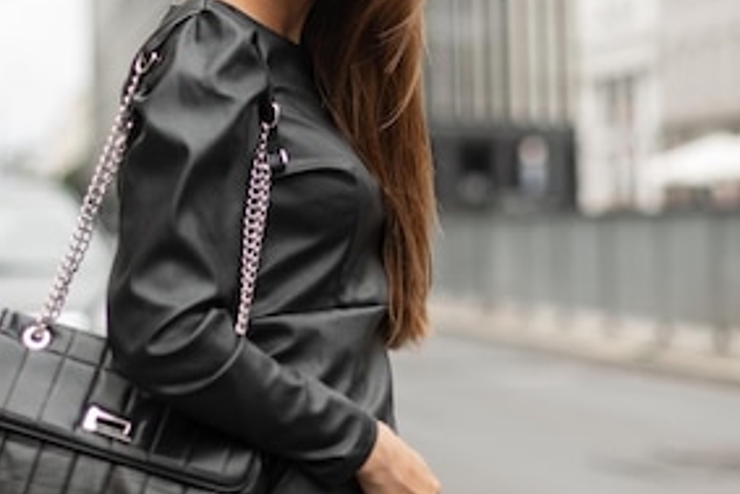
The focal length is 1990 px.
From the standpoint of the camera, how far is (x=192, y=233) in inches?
81.2

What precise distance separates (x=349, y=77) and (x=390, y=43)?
0.07 metres

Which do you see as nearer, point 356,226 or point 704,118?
point 356,226

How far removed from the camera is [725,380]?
16.1 meters

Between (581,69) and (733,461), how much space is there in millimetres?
66825

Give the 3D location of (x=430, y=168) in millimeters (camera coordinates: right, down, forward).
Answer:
(76, -99, 2499)

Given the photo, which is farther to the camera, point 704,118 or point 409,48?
point 704,118

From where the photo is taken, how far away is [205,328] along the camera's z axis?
205 centimetres

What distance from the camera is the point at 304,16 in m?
2.38

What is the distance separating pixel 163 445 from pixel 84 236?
0.32m

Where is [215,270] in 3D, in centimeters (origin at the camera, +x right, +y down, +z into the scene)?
(-16, 2, 208)

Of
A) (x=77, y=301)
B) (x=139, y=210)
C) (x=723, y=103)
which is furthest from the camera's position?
(x=723, y=103)

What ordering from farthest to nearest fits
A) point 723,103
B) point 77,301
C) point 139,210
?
point 723,103, point 77,301, point 139,210

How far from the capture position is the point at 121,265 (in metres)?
2.12

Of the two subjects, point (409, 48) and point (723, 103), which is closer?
point (409, 48)

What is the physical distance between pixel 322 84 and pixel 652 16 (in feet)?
218

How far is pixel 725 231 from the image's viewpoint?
60.6 feet

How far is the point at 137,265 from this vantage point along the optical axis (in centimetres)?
209

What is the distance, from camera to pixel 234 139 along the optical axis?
6.85 feet

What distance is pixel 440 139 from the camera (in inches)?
3103

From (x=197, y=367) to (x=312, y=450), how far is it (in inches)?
6.5

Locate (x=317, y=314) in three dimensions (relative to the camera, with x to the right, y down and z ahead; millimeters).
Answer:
(-58, 75, 2197)

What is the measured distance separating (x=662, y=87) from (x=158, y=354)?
64984 millimetres
